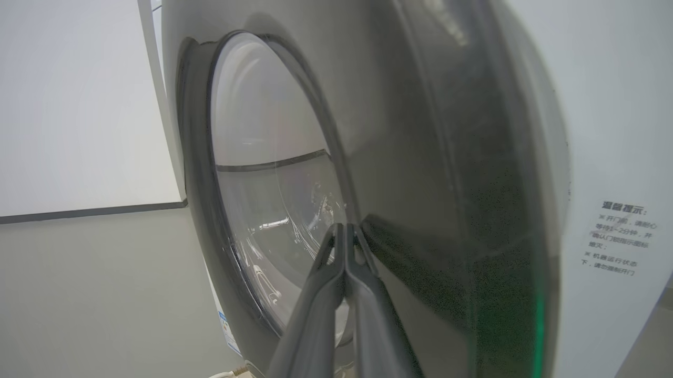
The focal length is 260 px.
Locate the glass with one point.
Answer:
(263, 184)

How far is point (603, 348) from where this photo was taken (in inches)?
5.73

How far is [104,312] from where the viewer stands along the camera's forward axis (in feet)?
2.410

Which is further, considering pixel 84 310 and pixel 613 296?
pixel 84 310

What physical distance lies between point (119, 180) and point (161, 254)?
54.4 centimetres

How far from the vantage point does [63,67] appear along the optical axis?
102.4 centimetres

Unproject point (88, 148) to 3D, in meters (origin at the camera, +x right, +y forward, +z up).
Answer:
(-1.182, 1.164, 0.186)

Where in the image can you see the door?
(421, 157)

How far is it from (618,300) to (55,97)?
1729mm

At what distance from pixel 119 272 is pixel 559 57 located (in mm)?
1256

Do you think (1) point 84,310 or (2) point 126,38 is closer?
(1) point 84,310

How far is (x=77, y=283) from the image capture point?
84.3cm

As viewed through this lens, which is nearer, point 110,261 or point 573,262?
point 573,262

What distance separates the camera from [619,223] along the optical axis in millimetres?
130

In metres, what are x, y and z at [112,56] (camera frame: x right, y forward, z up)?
(-1.066, 1.155, 0.621)

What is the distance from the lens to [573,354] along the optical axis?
0.512 ft

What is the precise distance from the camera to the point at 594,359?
0.150 meters

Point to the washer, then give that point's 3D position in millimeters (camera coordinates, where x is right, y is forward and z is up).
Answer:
[620,132], at (142, 122, 28)

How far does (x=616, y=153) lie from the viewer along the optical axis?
0.409 feet

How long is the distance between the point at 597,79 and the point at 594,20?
0.093 ft
